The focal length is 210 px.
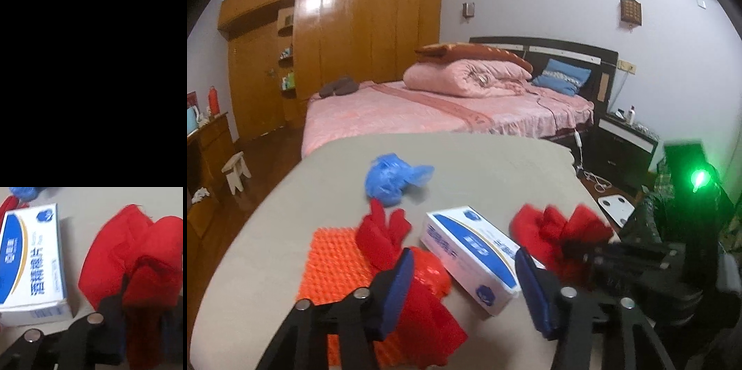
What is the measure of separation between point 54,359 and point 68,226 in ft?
0.50

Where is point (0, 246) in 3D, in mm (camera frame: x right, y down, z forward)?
(-76, -22, 155)

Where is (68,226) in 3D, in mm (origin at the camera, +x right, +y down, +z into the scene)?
(-25, -52, 205)

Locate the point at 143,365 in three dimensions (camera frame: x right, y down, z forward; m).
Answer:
(0.026, 0.052, 0.109)

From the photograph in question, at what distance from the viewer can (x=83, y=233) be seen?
0.628 ft

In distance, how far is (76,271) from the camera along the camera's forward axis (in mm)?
173

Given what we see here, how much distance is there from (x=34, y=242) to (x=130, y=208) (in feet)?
0.29

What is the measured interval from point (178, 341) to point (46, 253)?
0.360 ft

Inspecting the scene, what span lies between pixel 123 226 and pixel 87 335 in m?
0.10

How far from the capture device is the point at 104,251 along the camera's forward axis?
0.490ft

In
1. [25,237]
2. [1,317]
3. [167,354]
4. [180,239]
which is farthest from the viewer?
[25,237]

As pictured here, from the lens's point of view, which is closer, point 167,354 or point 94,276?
point 167,354

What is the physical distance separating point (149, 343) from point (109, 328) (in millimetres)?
32

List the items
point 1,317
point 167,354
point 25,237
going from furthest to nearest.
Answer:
point 25,237, point 1,317, point 167,354

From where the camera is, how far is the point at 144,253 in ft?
0.28

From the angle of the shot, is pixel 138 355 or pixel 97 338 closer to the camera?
pixel 97 338

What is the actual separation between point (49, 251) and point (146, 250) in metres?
0.08

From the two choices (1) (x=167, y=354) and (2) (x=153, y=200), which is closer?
(1) (x=167, y=354)

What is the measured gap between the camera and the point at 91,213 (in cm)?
20.2

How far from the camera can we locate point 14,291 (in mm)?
132

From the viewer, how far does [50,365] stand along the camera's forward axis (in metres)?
0.08

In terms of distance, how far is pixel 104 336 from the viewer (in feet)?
0.26

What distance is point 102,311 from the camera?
91 millimetres
